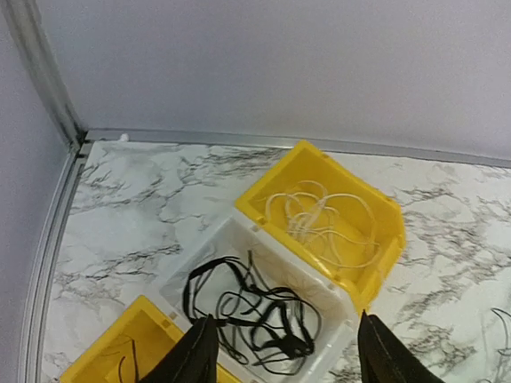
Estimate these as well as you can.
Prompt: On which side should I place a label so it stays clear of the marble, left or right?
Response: Left.

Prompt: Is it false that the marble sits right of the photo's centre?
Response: No.

